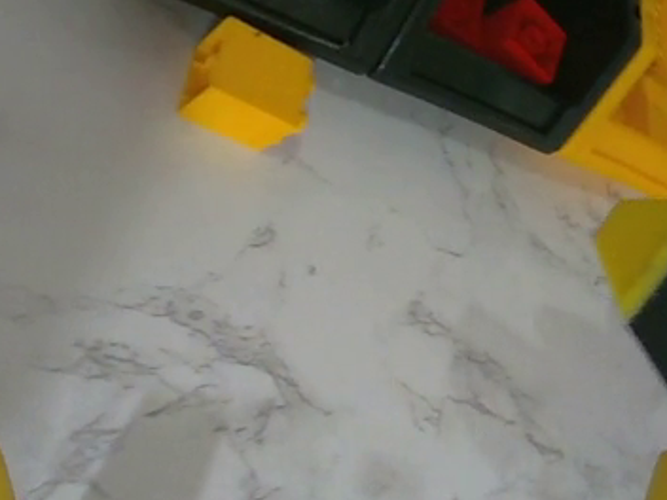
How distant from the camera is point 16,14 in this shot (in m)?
0.26

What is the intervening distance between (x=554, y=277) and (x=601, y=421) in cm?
8.4

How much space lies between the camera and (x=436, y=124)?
1.230 feet

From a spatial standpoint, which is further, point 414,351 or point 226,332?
point 414,351

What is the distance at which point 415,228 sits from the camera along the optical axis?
355 mm

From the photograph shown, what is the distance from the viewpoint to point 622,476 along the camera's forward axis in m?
0.41

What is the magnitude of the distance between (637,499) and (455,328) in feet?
0.53

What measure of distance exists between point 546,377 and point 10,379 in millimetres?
266

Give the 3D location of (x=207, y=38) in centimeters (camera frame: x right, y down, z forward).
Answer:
(-4.9, -8.3, 29.0)

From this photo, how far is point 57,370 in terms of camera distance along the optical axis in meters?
0.25

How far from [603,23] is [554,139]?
0.194ft

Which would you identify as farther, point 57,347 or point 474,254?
point 474,254

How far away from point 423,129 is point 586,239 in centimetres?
13.0

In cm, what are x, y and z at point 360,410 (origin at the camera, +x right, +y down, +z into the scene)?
(1.2, 6.9, 31.9)

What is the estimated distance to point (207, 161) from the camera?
0.30 metres

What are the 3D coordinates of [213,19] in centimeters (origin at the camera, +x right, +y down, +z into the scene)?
(-5.0, -9.6, 30.8)

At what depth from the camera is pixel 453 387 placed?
13.88 inches

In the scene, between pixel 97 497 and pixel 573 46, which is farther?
pixel 573 46

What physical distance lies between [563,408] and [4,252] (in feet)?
0.95

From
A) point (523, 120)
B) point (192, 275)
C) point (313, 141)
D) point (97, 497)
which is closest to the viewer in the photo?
point (97, 497)

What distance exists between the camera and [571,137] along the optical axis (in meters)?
0.37

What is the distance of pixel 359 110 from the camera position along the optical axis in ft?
1.14

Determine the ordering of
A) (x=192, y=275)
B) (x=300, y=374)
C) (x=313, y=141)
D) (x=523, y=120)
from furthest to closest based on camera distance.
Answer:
(x=523, y=120)
(x=313, y=141)
(x=300, y=374)
(x=192, y=275)
